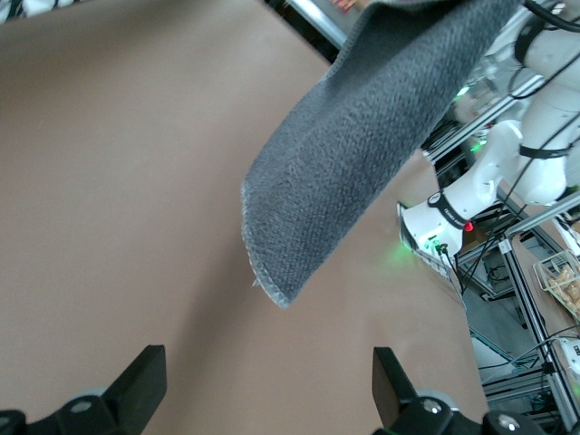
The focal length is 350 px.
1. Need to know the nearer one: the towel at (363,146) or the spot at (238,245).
The towel at (363,146) is nearer.
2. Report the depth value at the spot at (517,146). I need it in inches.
Roughly 32.9 inches from the viewpoint.
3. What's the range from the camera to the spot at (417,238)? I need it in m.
Estimated at 1.063 meters.
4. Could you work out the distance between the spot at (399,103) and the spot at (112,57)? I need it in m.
It's about 0.725 meters.
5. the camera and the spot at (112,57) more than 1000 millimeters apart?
No.
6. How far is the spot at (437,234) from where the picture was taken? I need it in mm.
It's about 1036 millimeters away.
